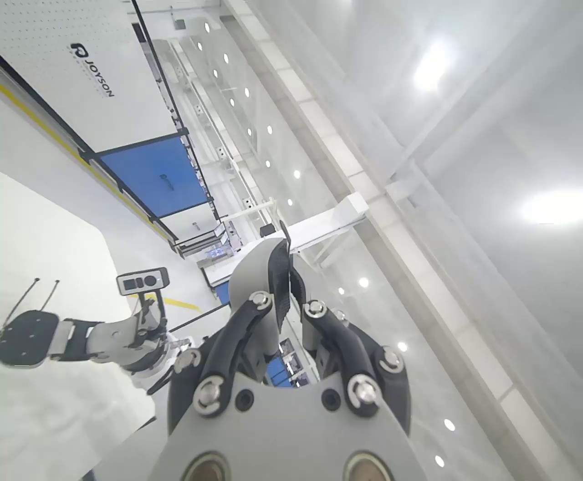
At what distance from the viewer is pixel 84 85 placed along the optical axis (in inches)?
61.66

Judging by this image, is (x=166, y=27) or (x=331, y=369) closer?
(x=331, y=369)

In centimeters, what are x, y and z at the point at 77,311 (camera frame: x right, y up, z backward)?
(-45.7, -12.8, -43.9)

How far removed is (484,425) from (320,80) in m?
5.55

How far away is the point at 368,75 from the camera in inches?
101.71

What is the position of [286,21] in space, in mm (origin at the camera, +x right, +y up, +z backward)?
(1, 3875, -3337)

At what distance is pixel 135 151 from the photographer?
2294 mm

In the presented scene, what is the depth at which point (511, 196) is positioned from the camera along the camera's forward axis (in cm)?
184.3

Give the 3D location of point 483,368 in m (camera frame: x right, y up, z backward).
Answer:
(2.321, -1.347, -2.331)

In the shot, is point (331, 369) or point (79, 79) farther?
point (79, 79)

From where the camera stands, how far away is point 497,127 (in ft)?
5.78

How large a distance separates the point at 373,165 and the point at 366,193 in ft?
1.40

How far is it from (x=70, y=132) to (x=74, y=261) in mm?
2239

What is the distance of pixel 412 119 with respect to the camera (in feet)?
7.61

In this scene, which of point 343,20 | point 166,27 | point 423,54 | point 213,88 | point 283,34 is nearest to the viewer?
point 423,54

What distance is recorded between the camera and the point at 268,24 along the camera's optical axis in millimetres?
3681

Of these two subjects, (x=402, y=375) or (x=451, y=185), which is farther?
(x=451, y=185)

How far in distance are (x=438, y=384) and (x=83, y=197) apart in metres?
4.93

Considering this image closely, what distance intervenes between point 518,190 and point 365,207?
4.703ft

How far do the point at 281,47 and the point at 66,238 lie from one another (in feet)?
15.90

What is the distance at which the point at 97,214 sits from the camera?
1.89m

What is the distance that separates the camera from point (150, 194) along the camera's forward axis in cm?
294.2

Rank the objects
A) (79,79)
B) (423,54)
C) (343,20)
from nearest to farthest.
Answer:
(79,79)
(423,54)
(343,20)
